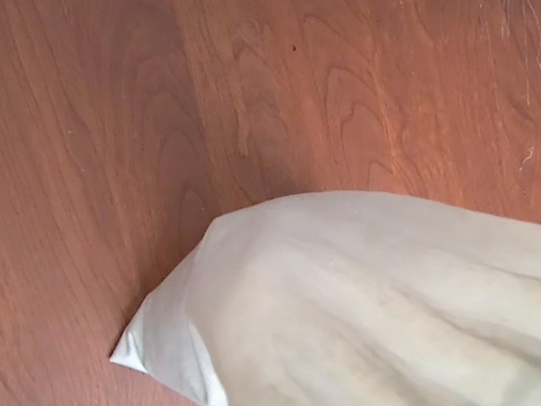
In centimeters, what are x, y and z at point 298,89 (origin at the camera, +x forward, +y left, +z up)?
(40.2, -2.2, 7.8)

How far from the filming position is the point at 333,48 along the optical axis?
41.5 centimetres

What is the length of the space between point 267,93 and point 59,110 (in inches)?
5.39

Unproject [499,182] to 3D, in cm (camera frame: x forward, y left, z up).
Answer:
(47.0, -20.3, 1.7)

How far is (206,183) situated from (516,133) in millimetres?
290

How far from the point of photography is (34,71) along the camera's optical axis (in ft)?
1.111

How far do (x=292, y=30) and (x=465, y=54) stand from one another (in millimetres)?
164

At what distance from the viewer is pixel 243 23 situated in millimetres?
389

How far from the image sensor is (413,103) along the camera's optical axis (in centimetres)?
44.0

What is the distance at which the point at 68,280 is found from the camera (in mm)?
340

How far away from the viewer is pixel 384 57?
17.00 inches

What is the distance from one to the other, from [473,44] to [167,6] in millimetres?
265

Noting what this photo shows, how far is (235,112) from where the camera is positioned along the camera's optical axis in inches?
15.10

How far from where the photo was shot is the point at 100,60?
13.88 inches

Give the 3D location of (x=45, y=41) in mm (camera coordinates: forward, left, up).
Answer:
(342, 134, 91)

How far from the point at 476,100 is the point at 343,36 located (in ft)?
0.448

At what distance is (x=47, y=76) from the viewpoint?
0.341m
